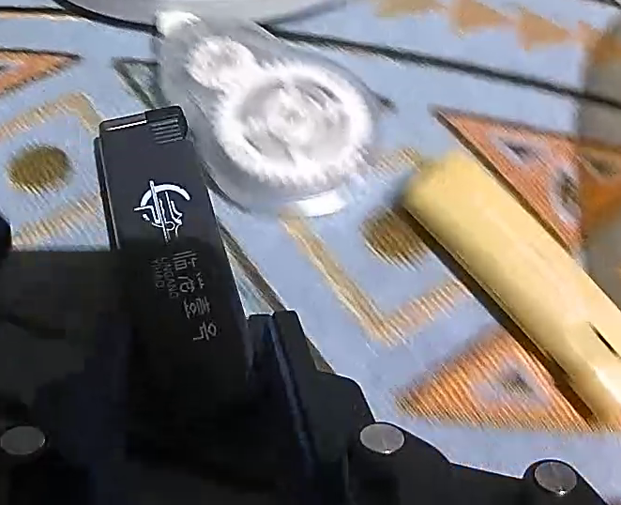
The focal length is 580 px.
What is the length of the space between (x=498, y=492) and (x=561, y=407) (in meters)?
0.060

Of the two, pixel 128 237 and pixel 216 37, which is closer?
pixel 128 237

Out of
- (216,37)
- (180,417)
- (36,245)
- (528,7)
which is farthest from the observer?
(528,7)

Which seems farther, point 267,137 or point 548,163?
point 548,163

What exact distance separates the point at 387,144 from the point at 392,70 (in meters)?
0.029

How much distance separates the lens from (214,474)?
0.395 ft

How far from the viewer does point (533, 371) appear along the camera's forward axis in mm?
136

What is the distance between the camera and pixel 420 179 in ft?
0.478

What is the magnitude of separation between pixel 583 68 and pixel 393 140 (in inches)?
3.39

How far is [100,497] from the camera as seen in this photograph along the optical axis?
76mm

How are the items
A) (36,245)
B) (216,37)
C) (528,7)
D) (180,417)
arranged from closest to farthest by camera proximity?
(180,417)
(36,245)
(216,37)
(528,7)

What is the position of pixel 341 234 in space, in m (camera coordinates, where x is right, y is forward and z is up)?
(0.008, 0.148, 0.005)

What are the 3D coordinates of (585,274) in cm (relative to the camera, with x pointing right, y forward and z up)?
(7.1, 13.7, -0.7)

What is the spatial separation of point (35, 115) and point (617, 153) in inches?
7.29

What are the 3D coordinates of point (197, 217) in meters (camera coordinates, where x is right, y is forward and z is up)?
(-0.026, 0.131, 0.008)

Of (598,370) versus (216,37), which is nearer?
(598,370)

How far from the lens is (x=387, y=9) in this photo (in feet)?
0.619

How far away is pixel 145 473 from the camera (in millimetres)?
118

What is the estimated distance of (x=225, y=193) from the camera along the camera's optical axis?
0.150 meters

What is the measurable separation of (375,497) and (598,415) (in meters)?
0.079

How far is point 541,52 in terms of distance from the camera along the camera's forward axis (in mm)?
187

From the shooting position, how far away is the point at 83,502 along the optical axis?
74 mm

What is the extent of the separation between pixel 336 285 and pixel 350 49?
3.20 inches
